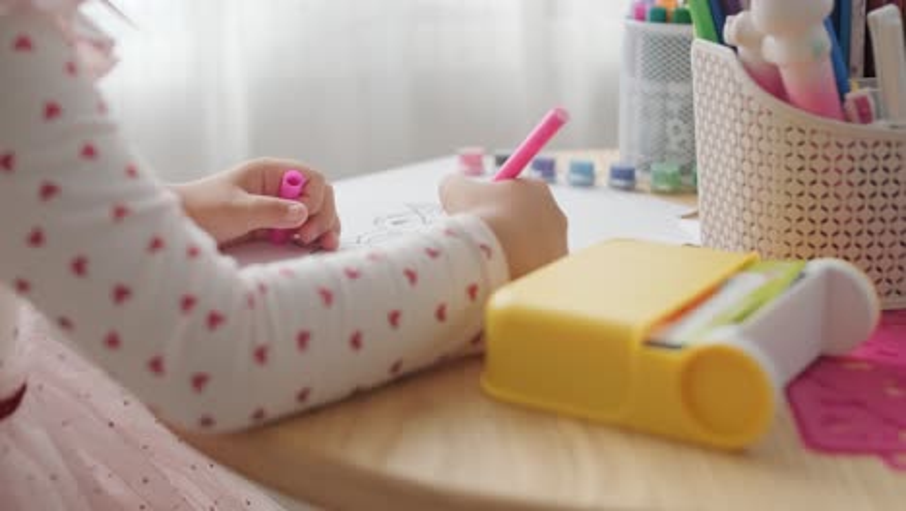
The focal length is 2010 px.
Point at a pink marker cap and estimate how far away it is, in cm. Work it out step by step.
Position in the image: (291, 194)
Opposite edges: (277, 242), (295, 169)
Size in the image = sqrt((295 - 277)**2 + (242 - 169)**2) = 75 px
Physical size ~ 4.2 cm
Depth = focal length * physical size / size in the image = 2010 * 4.2 / 75 = 112.6 cm
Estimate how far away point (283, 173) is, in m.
1.116
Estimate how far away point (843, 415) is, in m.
0.889
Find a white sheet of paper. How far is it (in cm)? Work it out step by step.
Position in the image: (422, 208)
Opposite edges: (229, 250), (686, 211)
Size in the image = sqrt((686 - 229)**2 + (250 - 211)**2) = 459 px
Physical size ~ 28.4 cm
Depth = focal length * physical size / size in the image = 2010 * 28.4 / 459 = 124.4 cm
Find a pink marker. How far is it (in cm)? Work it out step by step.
Position in the image: (533, 144)
Opposite edges: (496, 180), (564, 111)
Size in the image = sqrt((564 - 496)**2 + (180 - 111)**2) = 97 px
Physical size ~ 5.0 cm
Depth = focal length * physical size / size in the image = 2010 * 5.0 / 97 = 103.6 cm
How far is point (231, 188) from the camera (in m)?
1.088
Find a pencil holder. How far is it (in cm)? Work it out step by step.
Position in the image: (657, 97)
Opposite edges: (653, 24), (659, 161)
Size in the image = sqrt((659 - 653)**2 + (161 - 24)**2) = 137 px
Physical size ~ 9.1 cm
Depth = focal length * physical size / size in the image = 2010 * 9.1 / 137 = 133.5 cm
